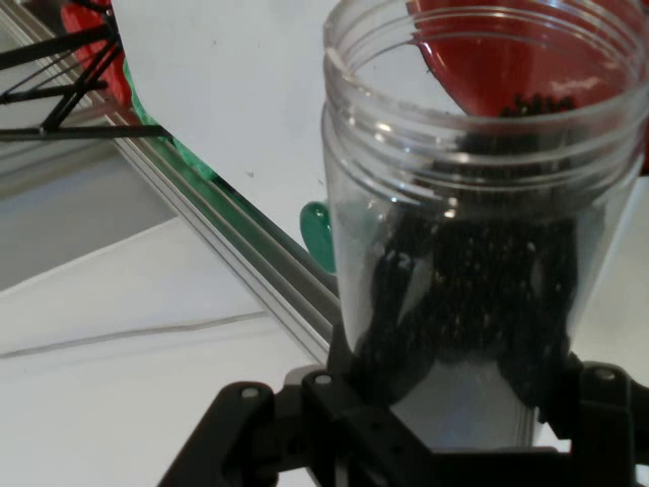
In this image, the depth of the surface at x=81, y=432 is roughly sixty-five centimetres.
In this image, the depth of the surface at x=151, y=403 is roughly sixty-eight centimetres.
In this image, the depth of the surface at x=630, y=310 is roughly twenty-eight centimetres.
